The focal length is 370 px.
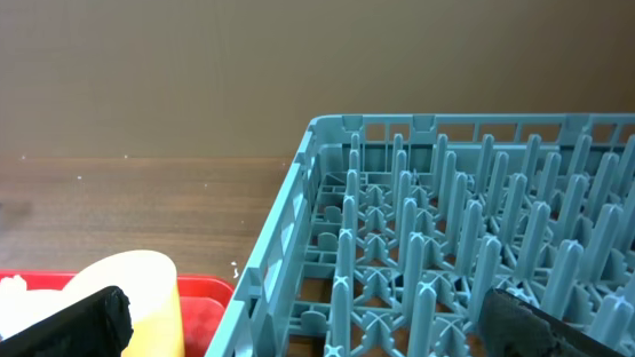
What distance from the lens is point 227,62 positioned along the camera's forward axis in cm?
58.5

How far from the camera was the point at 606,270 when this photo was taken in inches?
13.33

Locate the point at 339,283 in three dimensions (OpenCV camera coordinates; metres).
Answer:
(0.013, 0.065, 0.235)

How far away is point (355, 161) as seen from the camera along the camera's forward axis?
467 mm

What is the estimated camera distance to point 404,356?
0.899 feet

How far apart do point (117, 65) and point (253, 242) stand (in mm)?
406

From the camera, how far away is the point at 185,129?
2.113 feet

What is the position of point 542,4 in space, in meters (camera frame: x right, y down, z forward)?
(0.311, -0.241, 0.514)

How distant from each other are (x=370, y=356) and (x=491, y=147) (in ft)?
1.00

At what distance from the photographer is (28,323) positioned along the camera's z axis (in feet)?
0.98

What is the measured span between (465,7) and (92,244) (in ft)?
1.92

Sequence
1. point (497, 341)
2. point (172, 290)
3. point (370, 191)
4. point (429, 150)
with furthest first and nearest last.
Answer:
point (429, 150) > point (370, 191) > point (172, 290) > point (497, 341)

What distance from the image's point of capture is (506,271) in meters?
0.35

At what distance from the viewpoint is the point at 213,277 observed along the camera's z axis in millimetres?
354

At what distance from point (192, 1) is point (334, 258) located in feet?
1.44

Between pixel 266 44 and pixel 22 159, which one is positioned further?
pixel 22 159

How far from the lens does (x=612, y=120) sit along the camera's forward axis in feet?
1.53

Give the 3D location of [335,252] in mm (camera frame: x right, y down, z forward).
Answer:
(18, 75, 382)

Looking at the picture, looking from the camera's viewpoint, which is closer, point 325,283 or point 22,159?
point 325,283

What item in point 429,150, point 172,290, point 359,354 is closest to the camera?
point 172,290

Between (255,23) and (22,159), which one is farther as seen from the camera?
(22,159)

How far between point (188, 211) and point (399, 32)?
39.7cm

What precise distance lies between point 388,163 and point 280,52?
23.9cm
